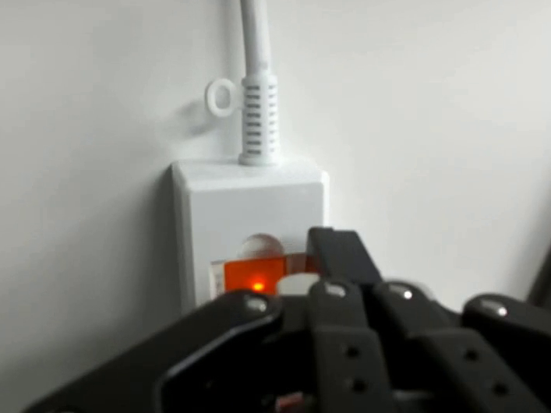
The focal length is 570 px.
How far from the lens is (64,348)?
220 millimetres

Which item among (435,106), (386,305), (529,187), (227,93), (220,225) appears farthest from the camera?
(529,187)

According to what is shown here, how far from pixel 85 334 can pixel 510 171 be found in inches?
7.40

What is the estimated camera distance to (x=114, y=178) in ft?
0.68

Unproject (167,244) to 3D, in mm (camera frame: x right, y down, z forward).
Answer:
(-42, 15, 218)

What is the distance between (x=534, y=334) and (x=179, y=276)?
0.14m

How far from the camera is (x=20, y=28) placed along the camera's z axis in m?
0.18

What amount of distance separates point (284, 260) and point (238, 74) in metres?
0.07

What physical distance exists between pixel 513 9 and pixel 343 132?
81mm

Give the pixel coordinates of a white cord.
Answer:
(251, 7)

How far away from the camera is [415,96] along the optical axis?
228 millimetres

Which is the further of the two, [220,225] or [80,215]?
[80,215]

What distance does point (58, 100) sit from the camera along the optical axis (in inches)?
7.61

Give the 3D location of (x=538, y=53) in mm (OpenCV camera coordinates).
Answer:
(104, -61, 237)

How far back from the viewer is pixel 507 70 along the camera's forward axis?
23.5 centimetres

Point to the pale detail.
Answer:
[217, 279]

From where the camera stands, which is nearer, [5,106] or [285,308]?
[285,308]

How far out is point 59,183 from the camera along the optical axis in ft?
0.66

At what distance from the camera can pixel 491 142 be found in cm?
24.3

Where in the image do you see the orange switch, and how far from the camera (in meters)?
[256, 274], 0.183 meters
